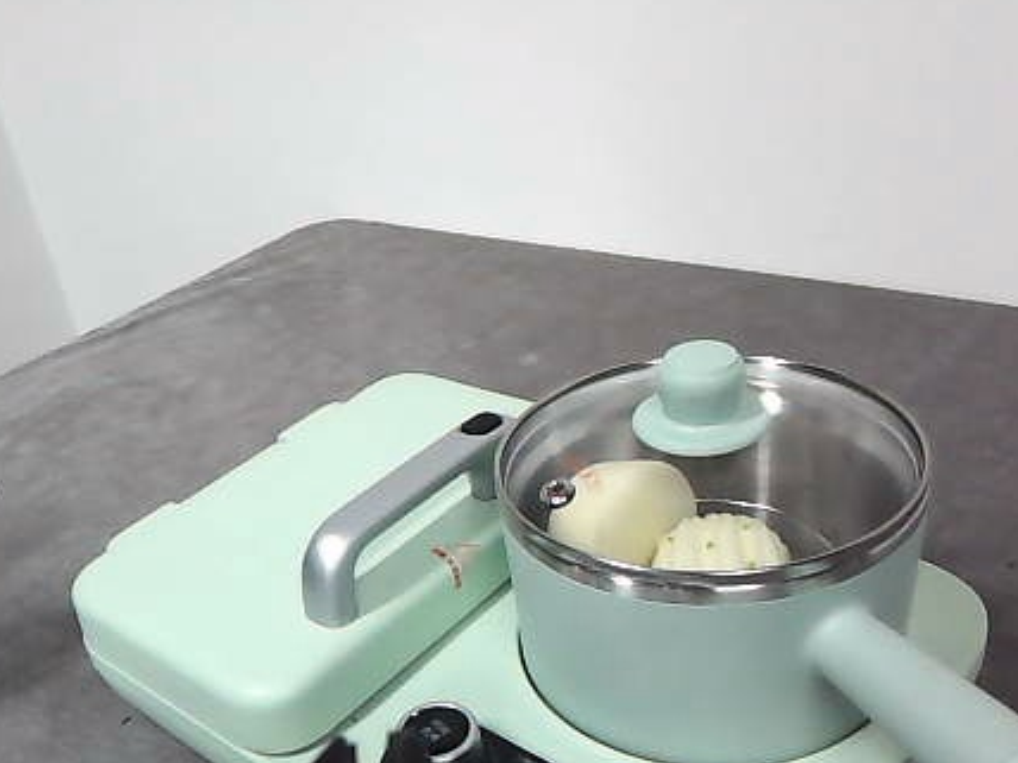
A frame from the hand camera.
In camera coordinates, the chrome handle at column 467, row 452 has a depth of 18.8 in.
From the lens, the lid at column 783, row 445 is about 16.5 in away.
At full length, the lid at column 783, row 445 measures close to 6.0 in.
